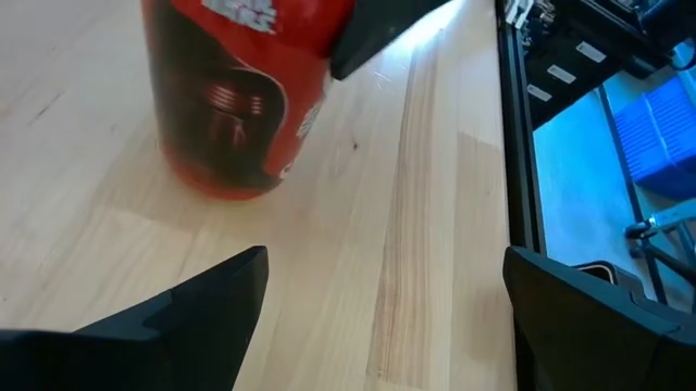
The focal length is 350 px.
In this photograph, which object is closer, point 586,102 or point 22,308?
point 22,308

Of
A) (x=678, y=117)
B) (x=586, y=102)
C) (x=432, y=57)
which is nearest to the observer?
(x=432, y=57)

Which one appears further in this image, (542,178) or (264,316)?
(542,178)

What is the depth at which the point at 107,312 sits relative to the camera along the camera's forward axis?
138 mm

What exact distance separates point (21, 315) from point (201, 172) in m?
0.082

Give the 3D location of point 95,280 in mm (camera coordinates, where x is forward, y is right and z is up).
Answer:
(141, -103, -33)

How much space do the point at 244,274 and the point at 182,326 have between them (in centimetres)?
2.5

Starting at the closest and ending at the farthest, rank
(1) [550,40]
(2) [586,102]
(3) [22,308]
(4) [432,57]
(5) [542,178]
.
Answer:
(3) [22,308] < (4) [432,57] < (1) [550,40] < (5) [542,178] < (2) [586,102]

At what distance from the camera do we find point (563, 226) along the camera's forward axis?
1.593m

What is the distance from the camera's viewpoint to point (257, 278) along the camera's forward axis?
0.315 ft

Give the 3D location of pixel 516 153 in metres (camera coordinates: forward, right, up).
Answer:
(0.284, 0.134, 0.037)

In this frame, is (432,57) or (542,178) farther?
(542,178)

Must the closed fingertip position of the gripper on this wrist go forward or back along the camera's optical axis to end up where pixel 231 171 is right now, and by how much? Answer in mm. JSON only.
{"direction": "forward", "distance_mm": 35}

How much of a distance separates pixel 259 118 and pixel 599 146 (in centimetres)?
245.5

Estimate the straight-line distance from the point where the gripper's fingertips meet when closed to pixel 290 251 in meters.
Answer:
0.080

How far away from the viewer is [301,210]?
190mm

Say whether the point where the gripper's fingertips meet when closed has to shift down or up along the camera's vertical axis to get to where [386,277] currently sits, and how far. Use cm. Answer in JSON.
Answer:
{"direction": "down", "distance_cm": 2.4}

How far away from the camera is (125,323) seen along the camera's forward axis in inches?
2.37

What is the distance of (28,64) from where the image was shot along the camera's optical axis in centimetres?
16.6

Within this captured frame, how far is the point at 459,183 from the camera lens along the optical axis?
0.247 m

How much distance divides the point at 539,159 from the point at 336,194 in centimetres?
182.2

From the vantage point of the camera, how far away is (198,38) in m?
0.094

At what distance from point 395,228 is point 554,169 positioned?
6.048 ft

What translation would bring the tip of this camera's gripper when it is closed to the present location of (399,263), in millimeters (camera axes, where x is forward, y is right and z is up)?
(91, 17, -17)

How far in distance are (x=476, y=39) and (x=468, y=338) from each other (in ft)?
0.928

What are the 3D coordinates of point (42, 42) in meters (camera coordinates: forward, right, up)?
(0.173, -0.153, 0.078)

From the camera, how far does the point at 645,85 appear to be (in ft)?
8.237
